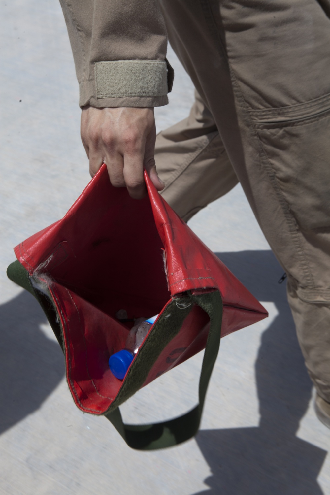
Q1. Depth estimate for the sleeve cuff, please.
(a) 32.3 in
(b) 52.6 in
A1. (a)

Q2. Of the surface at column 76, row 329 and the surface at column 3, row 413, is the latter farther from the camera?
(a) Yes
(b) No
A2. (a)

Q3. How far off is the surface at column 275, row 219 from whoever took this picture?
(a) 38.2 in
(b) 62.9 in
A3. (a)

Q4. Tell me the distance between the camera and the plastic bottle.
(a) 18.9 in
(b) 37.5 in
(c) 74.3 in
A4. (b)

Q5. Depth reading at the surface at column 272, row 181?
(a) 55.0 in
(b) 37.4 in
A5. (b)

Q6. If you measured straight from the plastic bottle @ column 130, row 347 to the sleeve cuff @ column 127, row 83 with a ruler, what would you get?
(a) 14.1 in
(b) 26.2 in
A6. (a)

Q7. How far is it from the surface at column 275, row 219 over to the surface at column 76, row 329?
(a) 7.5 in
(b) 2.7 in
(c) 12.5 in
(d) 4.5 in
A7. (c)

